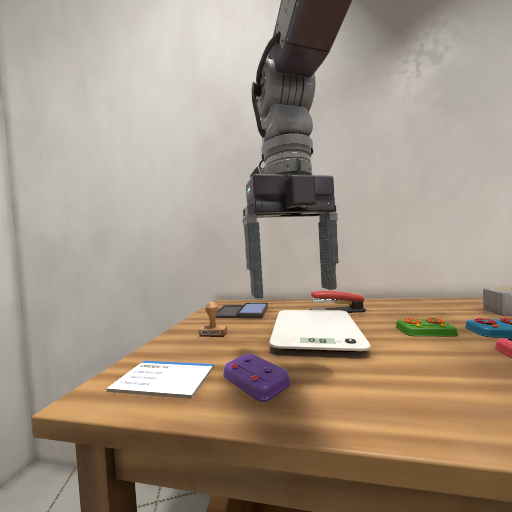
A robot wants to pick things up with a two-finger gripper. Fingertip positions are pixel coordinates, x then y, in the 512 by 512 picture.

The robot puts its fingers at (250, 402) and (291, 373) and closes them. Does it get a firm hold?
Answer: Yes

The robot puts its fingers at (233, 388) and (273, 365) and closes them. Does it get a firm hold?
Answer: Yes

